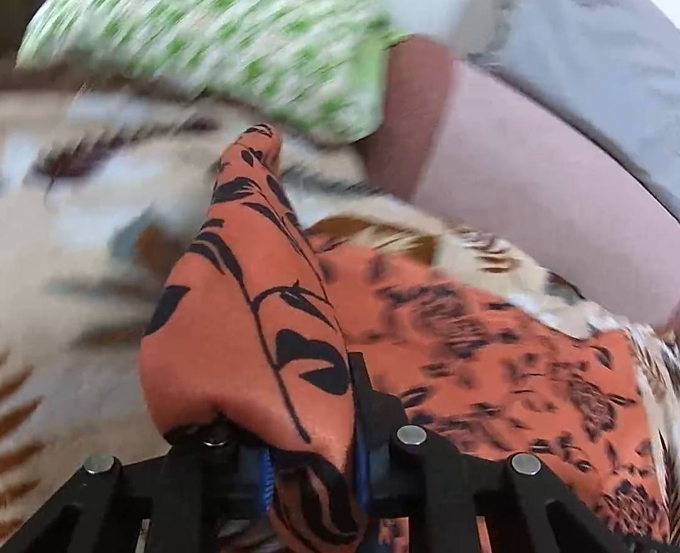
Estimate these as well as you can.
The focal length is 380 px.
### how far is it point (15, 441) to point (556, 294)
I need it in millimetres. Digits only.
574

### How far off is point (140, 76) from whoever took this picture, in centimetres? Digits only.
34.0

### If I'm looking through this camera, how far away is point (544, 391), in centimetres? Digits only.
27.5

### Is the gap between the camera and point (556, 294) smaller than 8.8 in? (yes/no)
No.

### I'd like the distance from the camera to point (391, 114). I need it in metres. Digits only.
0.483

